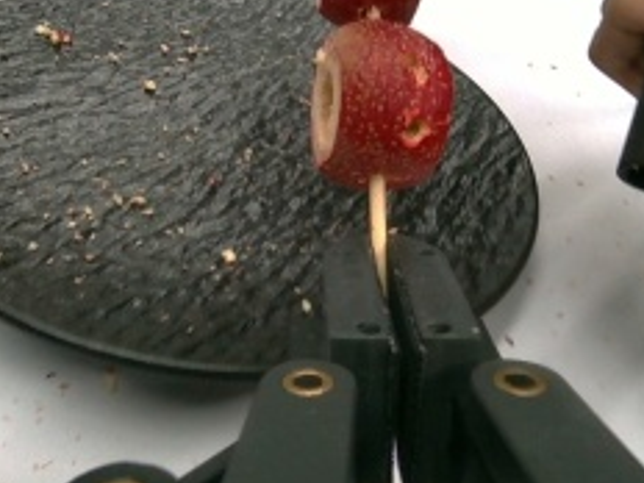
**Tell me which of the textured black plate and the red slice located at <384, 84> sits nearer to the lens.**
the red slice

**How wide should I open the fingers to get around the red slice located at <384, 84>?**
2.4 centimetres

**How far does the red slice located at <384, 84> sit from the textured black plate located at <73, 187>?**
11.8 centimetres

